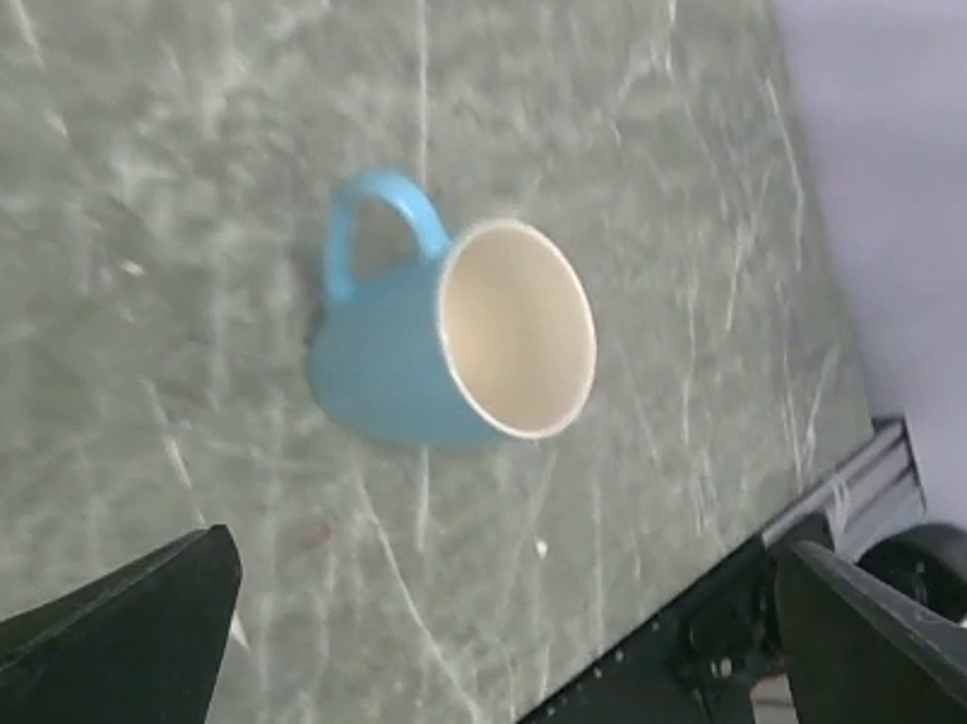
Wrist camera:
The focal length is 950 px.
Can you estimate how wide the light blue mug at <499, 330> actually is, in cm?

Roughly 11.3 centimetres.

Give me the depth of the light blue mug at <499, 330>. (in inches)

Roughly 15.7 inches.

